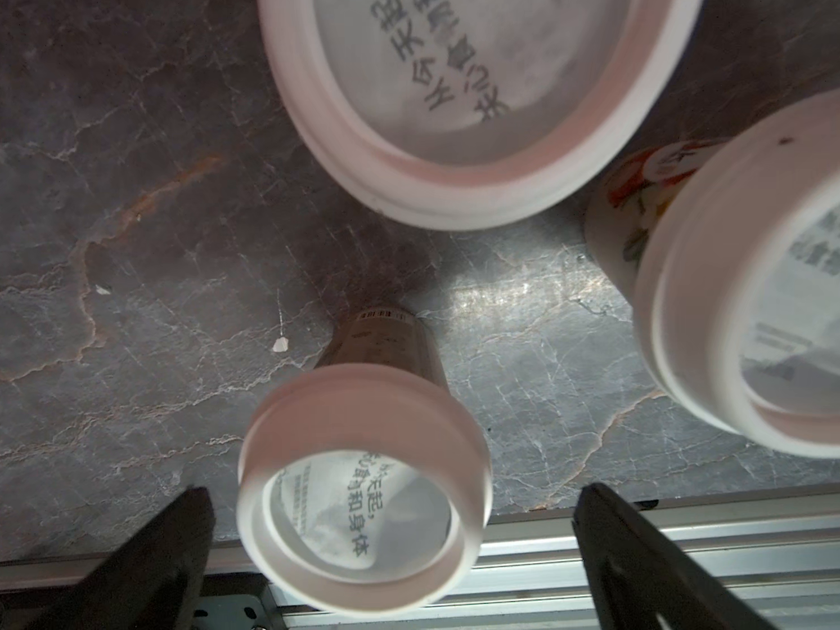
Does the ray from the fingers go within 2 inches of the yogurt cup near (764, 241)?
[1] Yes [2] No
2
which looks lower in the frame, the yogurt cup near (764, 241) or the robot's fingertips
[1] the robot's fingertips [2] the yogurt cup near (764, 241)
1
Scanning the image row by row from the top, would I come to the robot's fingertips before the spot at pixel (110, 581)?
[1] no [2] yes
2
